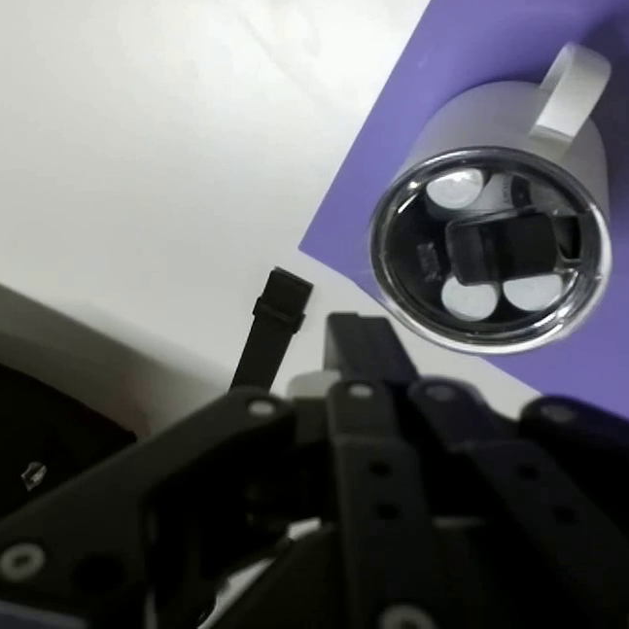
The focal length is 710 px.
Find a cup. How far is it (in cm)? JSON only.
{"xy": [507, 139], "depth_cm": 25.2}
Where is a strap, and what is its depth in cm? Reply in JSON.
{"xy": [288, 292], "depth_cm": 42.9}
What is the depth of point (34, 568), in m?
0.084
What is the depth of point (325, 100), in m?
0.366
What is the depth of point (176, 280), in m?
0.463
